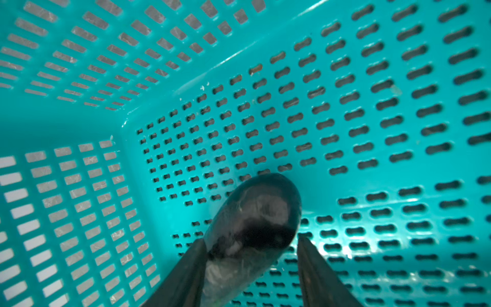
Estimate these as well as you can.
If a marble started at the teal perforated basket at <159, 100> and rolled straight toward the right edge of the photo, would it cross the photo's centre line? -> yes
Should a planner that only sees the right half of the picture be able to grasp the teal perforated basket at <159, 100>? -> no
